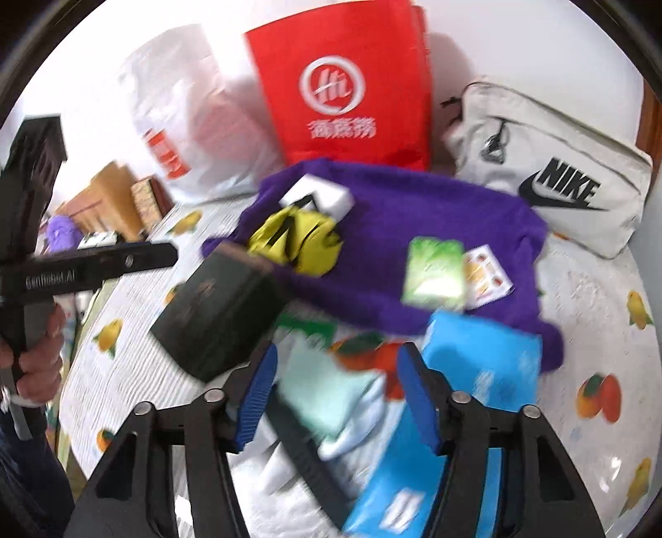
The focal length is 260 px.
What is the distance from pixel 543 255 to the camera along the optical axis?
23.5cm

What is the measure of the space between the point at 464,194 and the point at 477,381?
0.808 feet

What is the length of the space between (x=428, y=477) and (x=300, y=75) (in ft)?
1.371

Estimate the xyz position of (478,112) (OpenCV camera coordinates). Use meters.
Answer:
(0.188, -0.223, 0.243)

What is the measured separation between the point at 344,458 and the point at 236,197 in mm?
423

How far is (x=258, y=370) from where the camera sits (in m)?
0.090

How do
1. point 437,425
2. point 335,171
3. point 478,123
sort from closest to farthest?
point 437,425 < point 478,123 < point 335,171

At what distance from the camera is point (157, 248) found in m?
0.135

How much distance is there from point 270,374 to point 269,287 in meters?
0.125

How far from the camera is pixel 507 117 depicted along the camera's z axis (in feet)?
0.698

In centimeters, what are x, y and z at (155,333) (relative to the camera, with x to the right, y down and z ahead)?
(-16.5, 4.8, 18.6)

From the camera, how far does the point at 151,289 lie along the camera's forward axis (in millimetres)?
314

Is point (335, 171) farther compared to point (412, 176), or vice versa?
point (335, 171)

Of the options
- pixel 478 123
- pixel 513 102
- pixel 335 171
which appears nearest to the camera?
pixel 513 102

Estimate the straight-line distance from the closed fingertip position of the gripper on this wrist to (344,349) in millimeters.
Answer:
92

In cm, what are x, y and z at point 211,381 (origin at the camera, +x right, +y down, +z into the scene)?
(-10.5, 8.4, 18.3)

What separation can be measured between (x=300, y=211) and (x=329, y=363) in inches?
6.93

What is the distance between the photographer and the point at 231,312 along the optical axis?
0.624 ft

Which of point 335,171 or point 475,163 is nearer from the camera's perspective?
point 475,163

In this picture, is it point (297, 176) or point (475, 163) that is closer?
point (475, 163)

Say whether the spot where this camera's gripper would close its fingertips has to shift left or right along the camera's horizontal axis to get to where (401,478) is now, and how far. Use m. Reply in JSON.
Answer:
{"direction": "right", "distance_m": 0.034}

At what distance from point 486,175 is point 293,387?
32.7 centimetres

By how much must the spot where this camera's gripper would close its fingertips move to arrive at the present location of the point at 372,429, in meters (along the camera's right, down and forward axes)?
(0.027, 0.079, 0.044)

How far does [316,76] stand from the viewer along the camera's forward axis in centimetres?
24.8

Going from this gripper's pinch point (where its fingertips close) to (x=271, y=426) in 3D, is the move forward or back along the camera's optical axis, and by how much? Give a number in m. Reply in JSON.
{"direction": "forward", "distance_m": 0.038}

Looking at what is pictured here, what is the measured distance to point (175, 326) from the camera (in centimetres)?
18.5

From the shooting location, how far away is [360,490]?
5.63 inches
